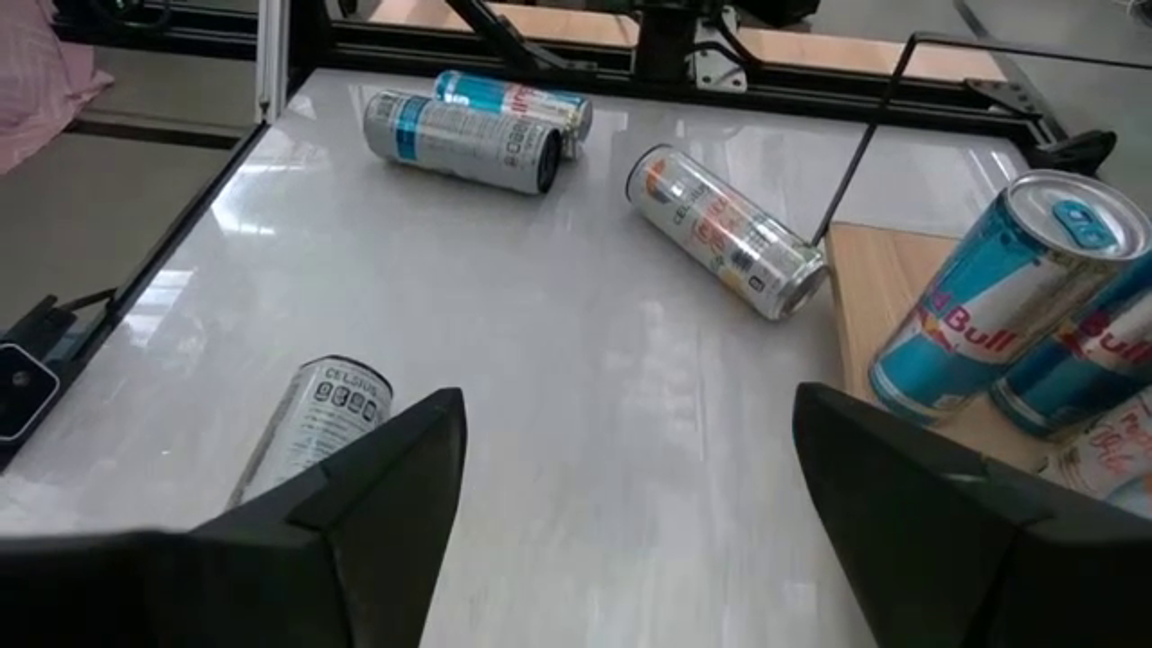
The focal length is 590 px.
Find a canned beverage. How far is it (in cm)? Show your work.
Pixel: (742, 243)
Edges: (634, 169), (810, 296)
Apparent size = √((810 − 634)² + (296 − 169)²) = 217 px
Real size ≈ 15.9 cm
Depth = focal length × real size ÷ apparent size = 590 × 15.9 ÷ 217 = 43.2 cm
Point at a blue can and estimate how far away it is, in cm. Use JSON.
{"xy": [1086, 369], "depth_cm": 27.2}
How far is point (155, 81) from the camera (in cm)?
206.0
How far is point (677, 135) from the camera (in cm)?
55.9
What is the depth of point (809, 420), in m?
0.10
